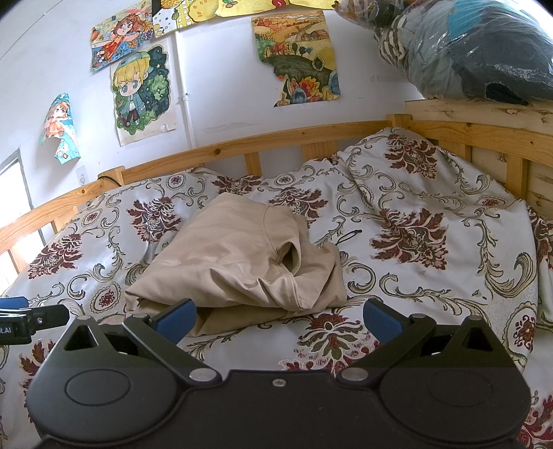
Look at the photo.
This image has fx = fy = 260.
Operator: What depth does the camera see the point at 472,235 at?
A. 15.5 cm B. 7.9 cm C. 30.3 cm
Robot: C.
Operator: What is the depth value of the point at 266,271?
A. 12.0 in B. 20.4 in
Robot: A.
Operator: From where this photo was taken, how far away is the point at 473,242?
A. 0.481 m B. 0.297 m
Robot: B.
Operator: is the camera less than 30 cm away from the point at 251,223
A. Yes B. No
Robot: B.
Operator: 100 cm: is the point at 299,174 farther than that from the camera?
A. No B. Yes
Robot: A.
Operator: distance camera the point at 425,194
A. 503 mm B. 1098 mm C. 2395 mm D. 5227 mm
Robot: A.
